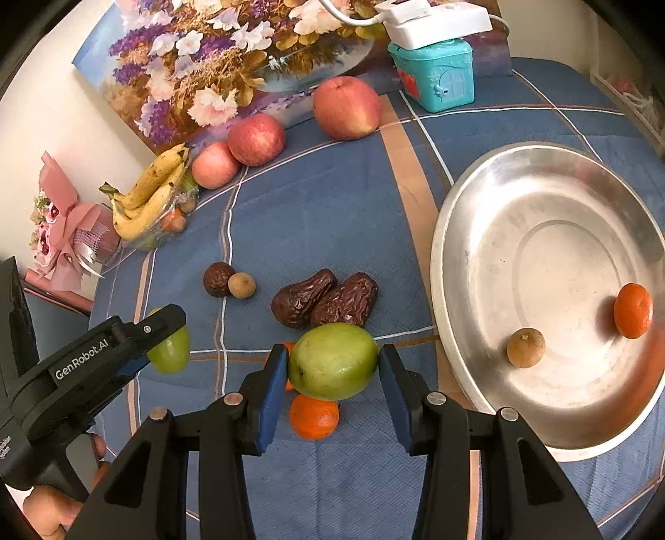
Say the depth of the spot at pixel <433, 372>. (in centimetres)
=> roughly 15.3 cm
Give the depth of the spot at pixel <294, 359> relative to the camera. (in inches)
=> roughly 4.5 in
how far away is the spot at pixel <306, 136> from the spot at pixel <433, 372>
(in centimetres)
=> roughly 31.0 cm
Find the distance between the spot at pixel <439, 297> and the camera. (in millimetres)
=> roughly 139 mm
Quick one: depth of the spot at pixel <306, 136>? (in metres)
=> roughly 0.296 m
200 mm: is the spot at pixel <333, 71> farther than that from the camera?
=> yes
